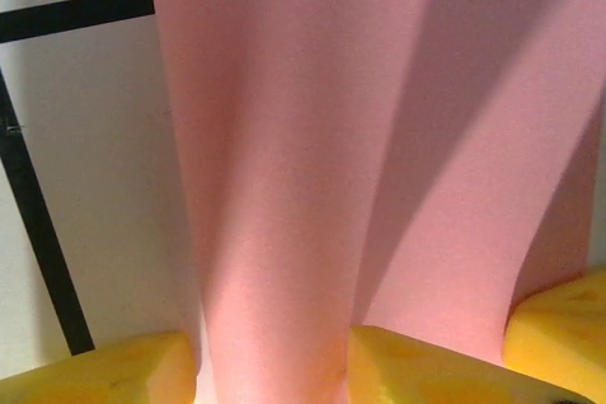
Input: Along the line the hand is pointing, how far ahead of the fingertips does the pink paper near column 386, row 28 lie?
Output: 0.018 m.
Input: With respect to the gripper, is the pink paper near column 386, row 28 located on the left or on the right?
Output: Right.
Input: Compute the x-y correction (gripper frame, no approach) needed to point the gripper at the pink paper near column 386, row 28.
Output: Right 0.021 m / up 0.055 m.
